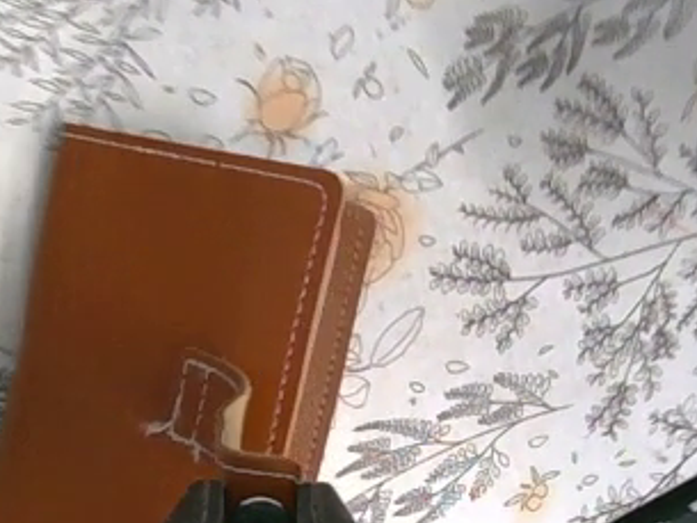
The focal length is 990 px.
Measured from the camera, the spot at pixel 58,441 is 0.221 m away.
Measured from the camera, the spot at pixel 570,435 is 0.295 m away.
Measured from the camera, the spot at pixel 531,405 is 0.288 m away.
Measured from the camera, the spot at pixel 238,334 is 0.217 m away.
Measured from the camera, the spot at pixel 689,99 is 0.301 m away.
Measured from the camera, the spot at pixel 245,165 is 0.221 m away.
